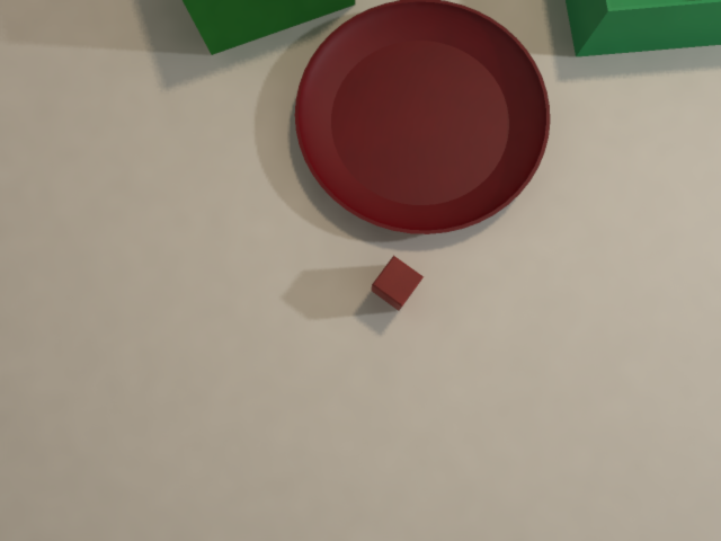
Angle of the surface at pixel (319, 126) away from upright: 65°
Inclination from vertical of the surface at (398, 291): 90°
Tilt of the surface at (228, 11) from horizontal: 90°
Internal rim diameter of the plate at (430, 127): 18.6cm
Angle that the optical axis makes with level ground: 80°
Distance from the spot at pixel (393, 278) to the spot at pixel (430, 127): 13.2cm
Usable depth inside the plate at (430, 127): 1.4cm
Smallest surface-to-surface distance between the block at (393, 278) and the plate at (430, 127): 2.1cm
